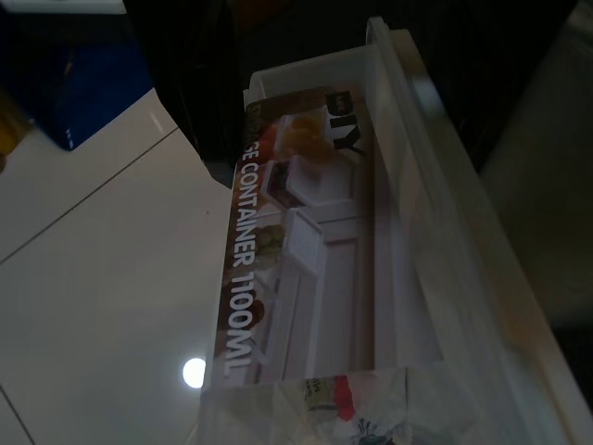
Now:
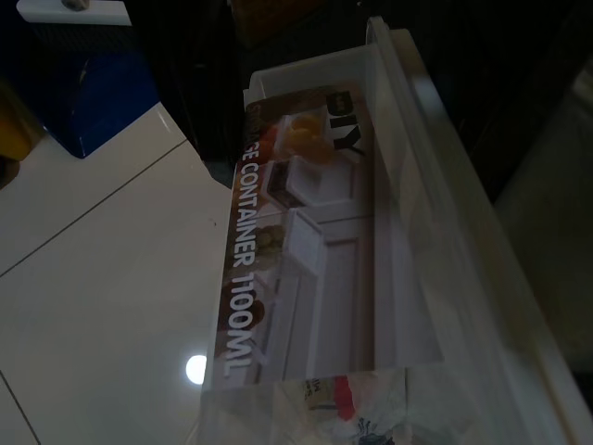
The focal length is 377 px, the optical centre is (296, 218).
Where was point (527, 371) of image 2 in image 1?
moved
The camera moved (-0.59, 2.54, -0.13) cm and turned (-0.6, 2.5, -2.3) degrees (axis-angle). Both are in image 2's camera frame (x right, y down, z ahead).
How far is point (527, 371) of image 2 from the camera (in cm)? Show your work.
In image 1: it moved, so can't triangulate
Estimated depth ≈ 7.5 cm
